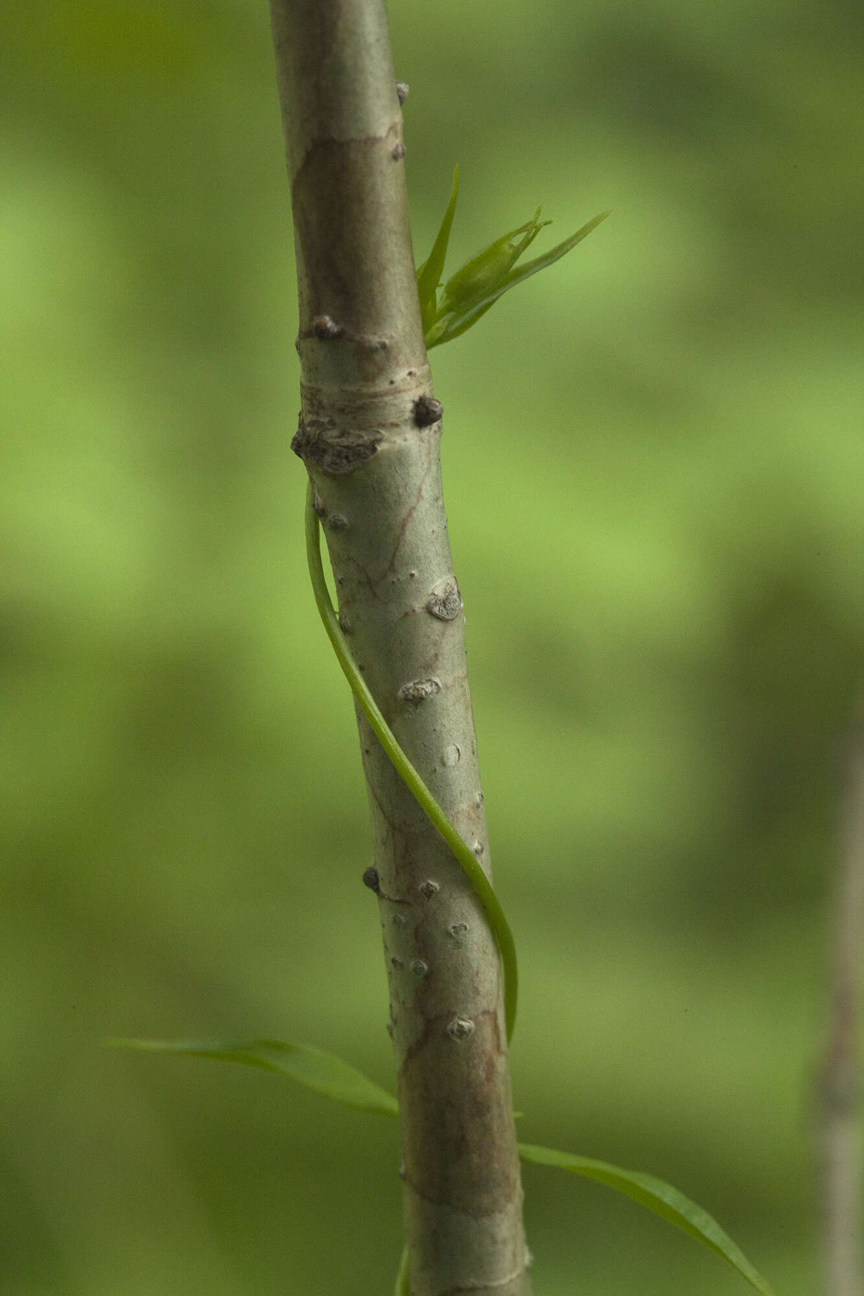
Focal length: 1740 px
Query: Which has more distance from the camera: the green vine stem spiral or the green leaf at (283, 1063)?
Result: green leaf
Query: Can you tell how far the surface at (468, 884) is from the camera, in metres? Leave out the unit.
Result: 0.237
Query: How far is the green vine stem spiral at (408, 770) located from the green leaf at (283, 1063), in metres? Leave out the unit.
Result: 0.067
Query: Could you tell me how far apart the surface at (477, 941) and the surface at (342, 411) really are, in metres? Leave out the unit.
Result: 0.075
